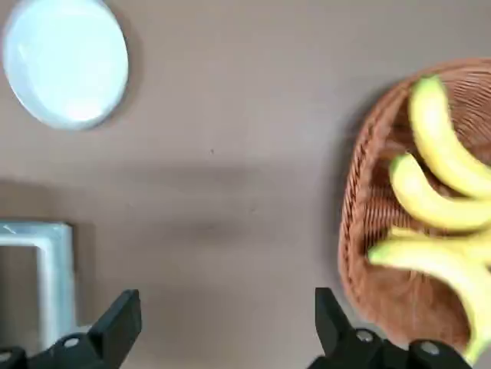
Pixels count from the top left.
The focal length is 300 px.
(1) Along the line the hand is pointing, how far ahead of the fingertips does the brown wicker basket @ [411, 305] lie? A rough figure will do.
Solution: 23 centimeters.
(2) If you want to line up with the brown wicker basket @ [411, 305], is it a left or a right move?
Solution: Right.
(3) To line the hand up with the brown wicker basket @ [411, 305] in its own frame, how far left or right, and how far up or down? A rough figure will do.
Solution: Right by 23 centimeters, down by 14 centimeters.
